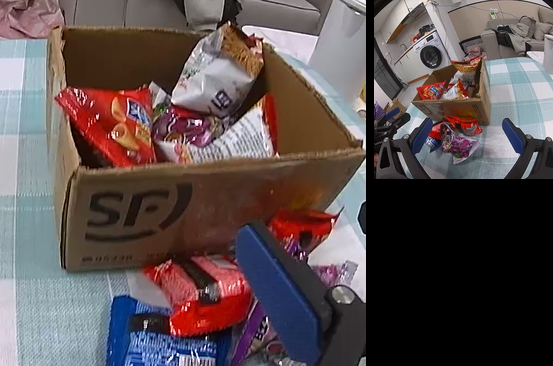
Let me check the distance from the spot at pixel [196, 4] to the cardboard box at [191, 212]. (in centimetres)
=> 145.9 centimetres
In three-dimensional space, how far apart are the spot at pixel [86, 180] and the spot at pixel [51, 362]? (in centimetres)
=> 15.3 centimetres
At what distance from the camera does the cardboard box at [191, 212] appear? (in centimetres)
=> 24.1 centimetres
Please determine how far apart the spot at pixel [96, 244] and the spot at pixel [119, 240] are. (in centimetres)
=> 1.6 centimetres
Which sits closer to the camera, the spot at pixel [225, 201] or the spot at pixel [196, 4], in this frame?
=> the spot at pixel [225, 201]
